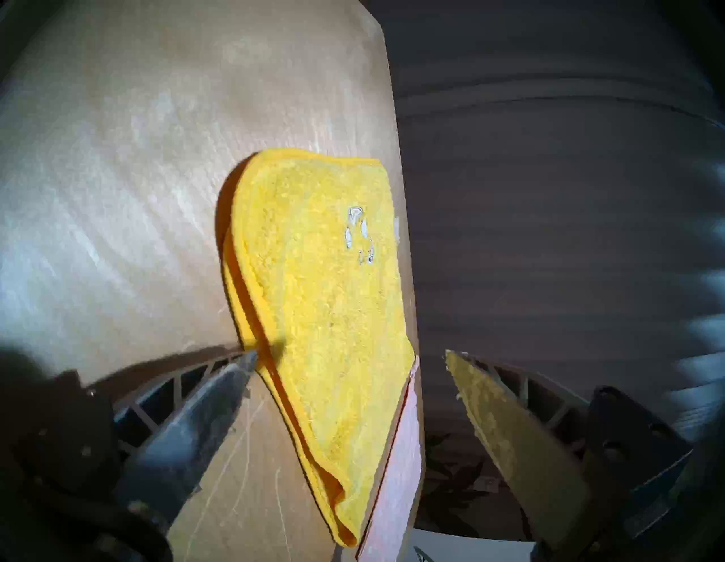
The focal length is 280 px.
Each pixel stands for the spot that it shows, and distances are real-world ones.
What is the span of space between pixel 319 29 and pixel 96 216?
0.233 m

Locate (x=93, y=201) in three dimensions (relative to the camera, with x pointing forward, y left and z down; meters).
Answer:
(0.074, 0.086, -0.025)

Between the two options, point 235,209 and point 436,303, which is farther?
point 436,303

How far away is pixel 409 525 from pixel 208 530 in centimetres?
81.6

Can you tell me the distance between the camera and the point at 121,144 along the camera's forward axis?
0.263ft

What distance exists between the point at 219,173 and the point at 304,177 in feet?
0.200

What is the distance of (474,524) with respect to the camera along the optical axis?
1.101 meters

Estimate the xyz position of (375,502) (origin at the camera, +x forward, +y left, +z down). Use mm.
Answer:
(353, -25, 316)

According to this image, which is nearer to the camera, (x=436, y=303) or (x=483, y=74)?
(x=483, y=74)

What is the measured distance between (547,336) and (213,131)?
1320 mm

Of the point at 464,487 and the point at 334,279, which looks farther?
the point at 464,487

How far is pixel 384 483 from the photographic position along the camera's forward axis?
14.96 inches

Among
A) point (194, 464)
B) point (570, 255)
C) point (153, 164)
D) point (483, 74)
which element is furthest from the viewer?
point (570, 255)

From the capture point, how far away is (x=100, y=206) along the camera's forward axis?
2.99 inches

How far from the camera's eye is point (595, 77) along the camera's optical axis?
25.56 inches

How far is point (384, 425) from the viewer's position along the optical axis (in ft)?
1.162

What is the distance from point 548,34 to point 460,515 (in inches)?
77.43

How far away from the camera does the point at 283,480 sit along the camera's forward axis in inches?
6.57

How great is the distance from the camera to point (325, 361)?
0.201 m

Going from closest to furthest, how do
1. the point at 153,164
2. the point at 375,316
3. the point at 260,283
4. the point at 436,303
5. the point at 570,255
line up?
the point at 153,164, the point at 260,283, the point at 375,316, the point at 570,255, the point at 436,303

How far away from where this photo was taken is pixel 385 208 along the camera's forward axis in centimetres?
33.5

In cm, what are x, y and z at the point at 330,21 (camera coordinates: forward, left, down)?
(21.8, 2.6, -23.8)

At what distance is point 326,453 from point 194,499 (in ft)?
0.355
